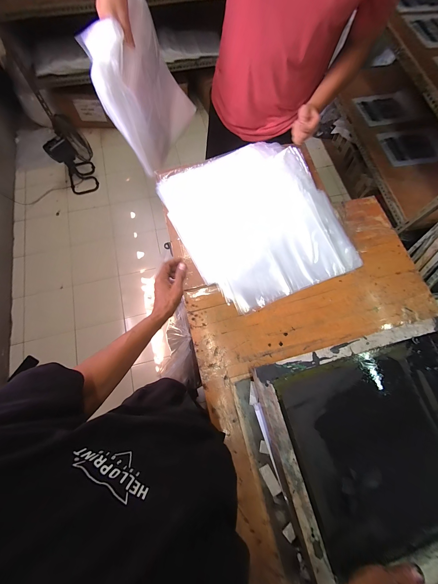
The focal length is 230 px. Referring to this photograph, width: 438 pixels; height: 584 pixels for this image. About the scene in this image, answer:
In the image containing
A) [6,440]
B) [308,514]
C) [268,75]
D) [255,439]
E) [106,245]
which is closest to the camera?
[6,440]

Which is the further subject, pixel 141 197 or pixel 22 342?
pixel 141 197

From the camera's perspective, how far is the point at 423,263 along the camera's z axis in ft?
4.322

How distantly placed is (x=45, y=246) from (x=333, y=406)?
68.57 inches

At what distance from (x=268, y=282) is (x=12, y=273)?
1.583 metres

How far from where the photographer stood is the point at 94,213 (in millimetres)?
1602

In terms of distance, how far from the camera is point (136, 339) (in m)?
0.458

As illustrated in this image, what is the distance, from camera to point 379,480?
514 millimetres

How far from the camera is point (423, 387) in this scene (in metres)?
0.601

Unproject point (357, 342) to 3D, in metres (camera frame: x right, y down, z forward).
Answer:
(0.354, 0.128, 0.589)

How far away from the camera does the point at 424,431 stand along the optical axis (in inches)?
22.39

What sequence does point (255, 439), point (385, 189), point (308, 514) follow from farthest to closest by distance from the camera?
point (385, 189), point (255, 439), point (308, 514)

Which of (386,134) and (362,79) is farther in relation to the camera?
(362,79)

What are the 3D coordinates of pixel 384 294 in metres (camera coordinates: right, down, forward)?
(0.499, 0.006, 0.697)

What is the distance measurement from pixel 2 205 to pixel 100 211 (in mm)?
535

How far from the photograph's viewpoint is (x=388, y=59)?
1.614m

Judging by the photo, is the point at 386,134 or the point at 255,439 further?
the point at 386,134

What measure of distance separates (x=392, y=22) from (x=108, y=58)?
4.633 ft

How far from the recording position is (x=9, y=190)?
1.549 meters

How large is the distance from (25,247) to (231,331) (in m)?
1.565

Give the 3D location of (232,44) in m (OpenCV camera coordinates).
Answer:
(0.041, -0.740, 0.691)

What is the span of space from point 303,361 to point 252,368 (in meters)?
0.131

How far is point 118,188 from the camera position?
1.674m
